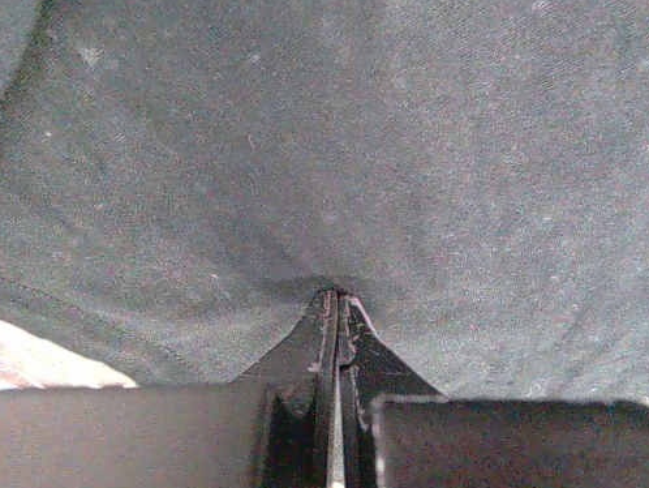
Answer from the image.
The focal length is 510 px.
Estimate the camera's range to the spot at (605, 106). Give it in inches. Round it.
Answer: Looks like 4 inches.
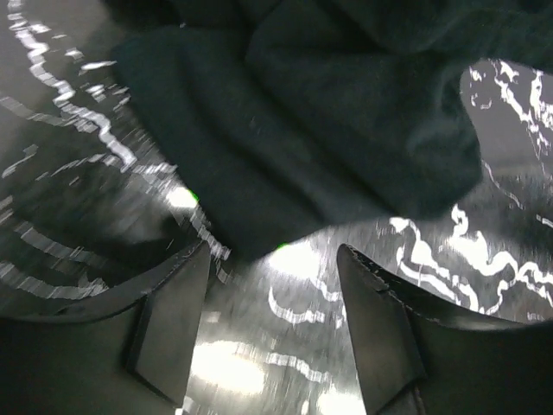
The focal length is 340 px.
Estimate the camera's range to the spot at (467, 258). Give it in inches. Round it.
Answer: Looks like 10 inches.
